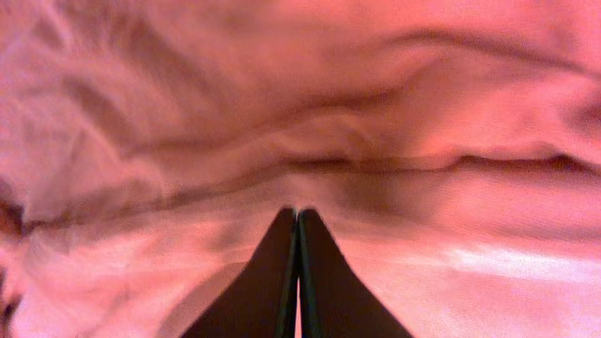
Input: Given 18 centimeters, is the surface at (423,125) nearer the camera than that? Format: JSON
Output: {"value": true}
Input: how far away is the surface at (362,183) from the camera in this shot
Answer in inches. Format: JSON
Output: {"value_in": 5.1}
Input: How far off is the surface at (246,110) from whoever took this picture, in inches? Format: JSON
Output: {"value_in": 5.5}
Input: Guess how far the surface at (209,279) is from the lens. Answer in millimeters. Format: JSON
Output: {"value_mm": 166}
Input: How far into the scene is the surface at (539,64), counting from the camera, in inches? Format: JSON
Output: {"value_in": 3.9}
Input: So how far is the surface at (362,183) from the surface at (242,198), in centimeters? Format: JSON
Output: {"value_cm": 6.0}
